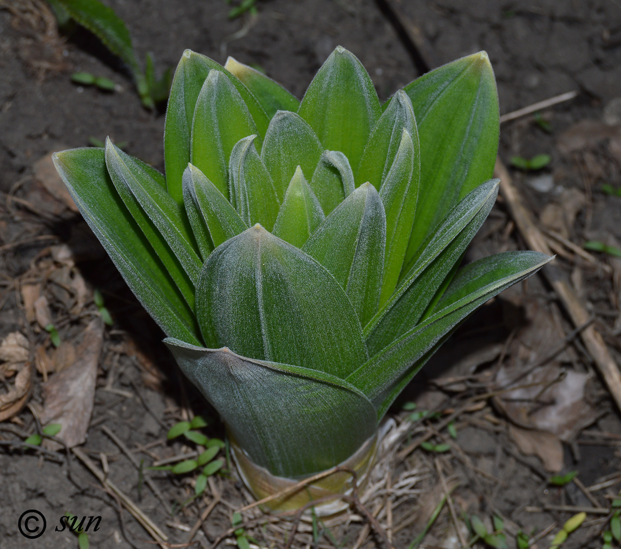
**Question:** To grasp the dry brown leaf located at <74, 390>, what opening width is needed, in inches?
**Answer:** 0.8 inches

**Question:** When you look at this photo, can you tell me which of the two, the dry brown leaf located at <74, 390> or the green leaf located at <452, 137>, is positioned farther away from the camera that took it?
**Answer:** the dry brown leaf

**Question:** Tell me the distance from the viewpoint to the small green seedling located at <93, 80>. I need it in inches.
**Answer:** 16.2 inches

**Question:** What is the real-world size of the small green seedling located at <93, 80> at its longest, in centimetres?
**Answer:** 2.1 centimetres

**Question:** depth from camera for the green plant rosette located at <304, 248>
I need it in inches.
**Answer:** 9.9 inches

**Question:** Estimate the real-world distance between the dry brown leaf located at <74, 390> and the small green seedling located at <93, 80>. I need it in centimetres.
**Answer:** 15.0 centimetres

